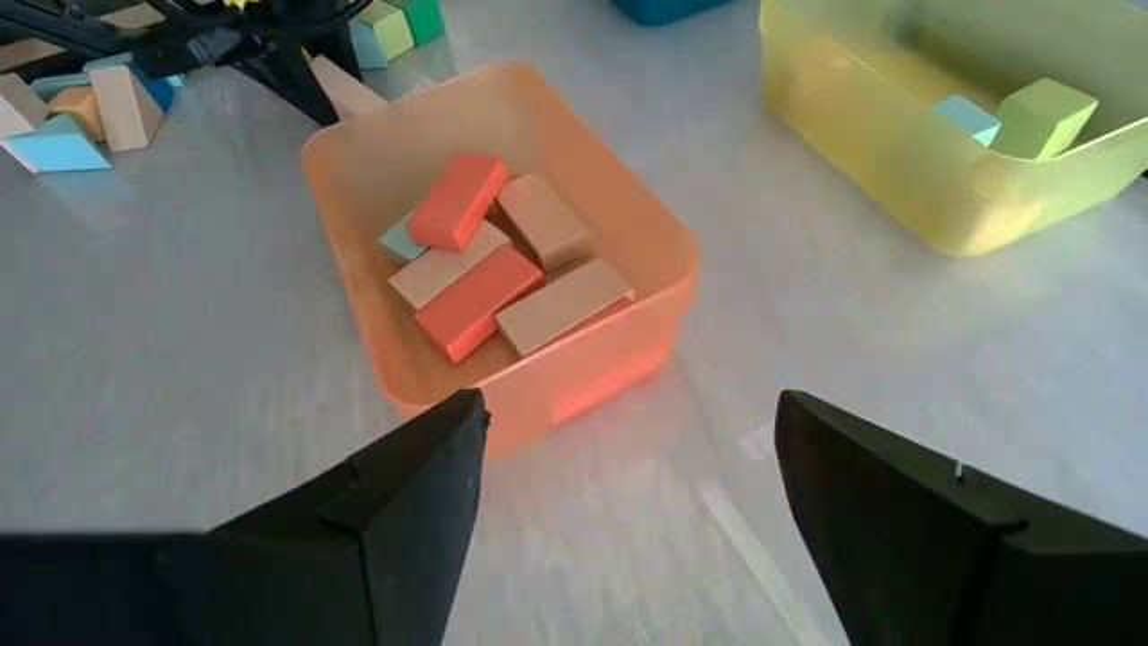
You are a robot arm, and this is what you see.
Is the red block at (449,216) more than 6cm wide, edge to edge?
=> No.
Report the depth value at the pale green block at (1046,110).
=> 29.2cm.
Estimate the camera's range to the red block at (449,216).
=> 29.7cm.
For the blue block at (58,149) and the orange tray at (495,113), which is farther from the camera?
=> The blue block.
